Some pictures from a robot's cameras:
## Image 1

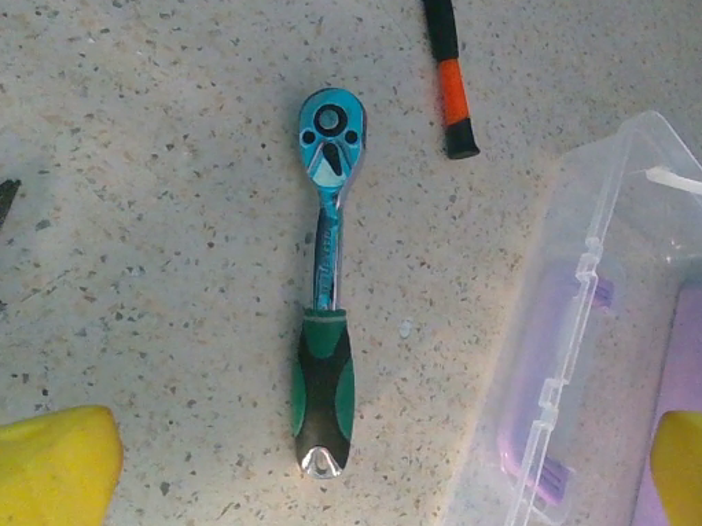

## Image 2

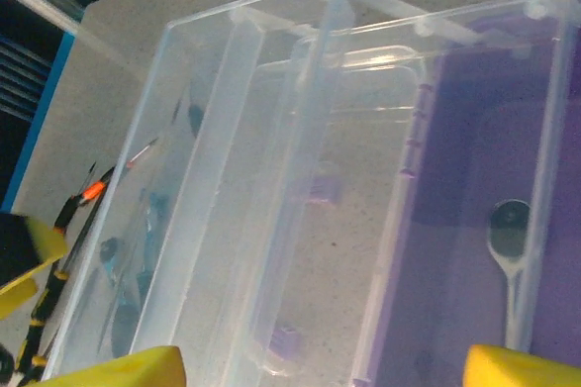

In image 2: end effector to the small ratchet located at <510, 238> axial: 123 millimeters
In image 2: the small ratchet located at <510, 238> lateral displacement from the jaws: right: 106 millimeters
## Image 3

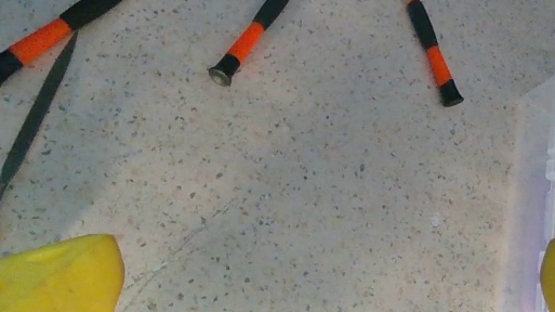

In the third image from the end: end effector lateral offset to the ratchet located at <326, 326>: left: 22 millimeters
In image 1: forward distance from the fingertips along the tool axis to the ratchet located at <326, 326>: 97 millimeters
